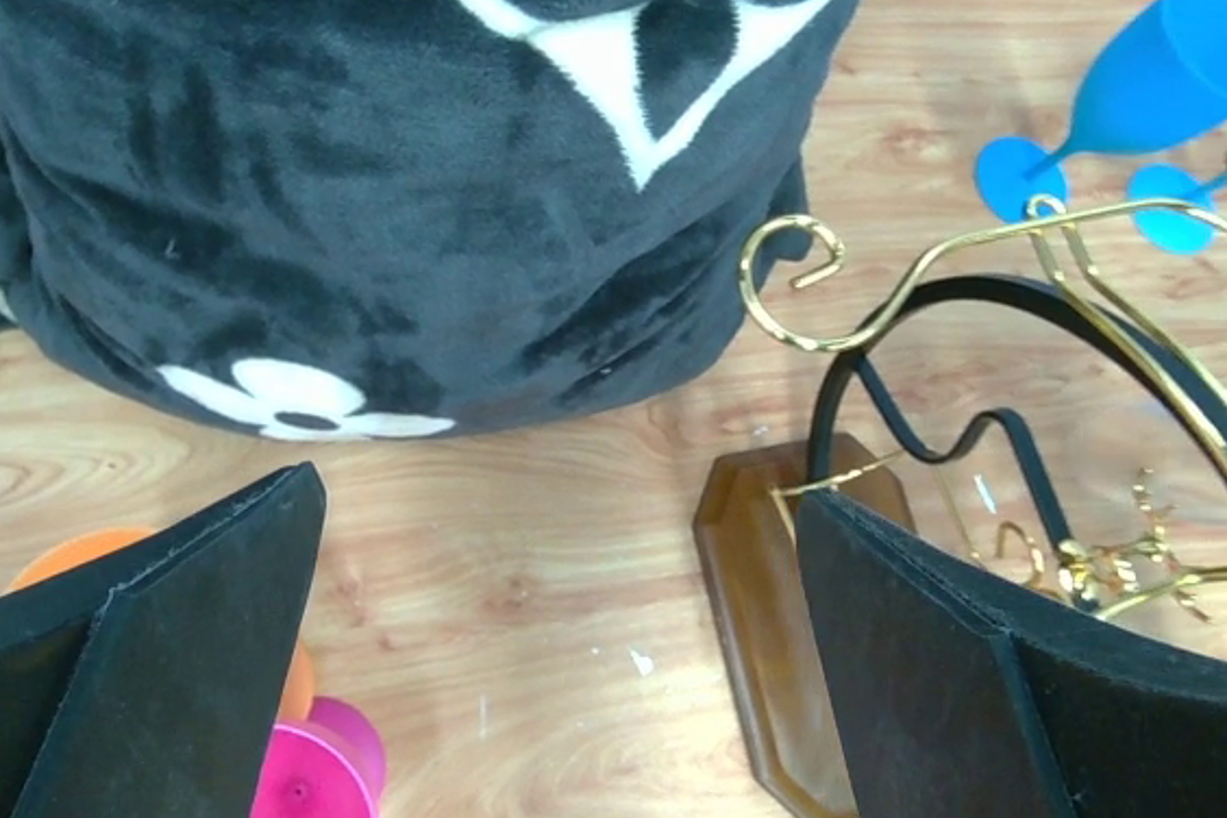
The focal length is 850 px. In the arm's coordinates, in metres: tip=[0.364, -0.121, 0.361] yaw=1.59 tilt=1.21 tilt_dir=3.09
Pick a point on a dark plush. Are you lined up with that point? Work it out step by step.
Dark plush: pixel (357, 146)
Where the gripper would land, going straight down: (456, 620)
Error right in the picture ≈ -0.048 m
Error up in the picture ≈ 0.107 m
Picture right, in the arm's axes = (cos(yaw), sin(yaw)) = (cos(1.59), sin(1.59)) = (-0.019, 1.000)
Picture up, in the arm's axes = (-sin(yaw), cos(yaw)) = (-1.000, -0.019)
Move = error right × picture right + error up × picture up = -0.048 × (-0.019, 1.000) + 0.107 × (-1.000, -0.019) = (-0.106, -0.050) m
Goal = tip + move = (0.364, -0.121) + (-0.106, -0.050) = (0.258, -0.171) m
Length of the move = √((-0.106)² + (-0.050)²) = 0.117 m
Lined up (within 0.02 m)? 0.117 ≥ 0.02, so no
